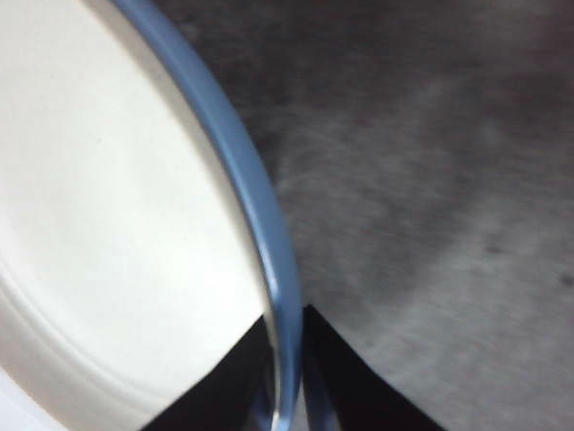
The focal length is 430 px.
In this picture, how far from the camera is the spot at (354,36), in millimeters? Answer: It's roughly 151 millimeters from the lens.
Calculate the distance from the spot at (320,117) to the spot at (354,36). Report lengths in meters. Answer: Around 0.031 meters, point to point.
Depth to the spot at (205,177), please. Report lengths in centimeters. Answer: Close to 12.4 centimeters.
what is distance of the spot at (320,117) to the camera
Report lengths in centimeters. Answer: Estimated at 16.6 centimeters.
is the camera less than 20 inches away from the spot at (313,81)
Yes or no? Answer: Yes
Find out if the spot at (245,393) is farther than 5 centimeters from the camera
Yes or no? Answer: Yes
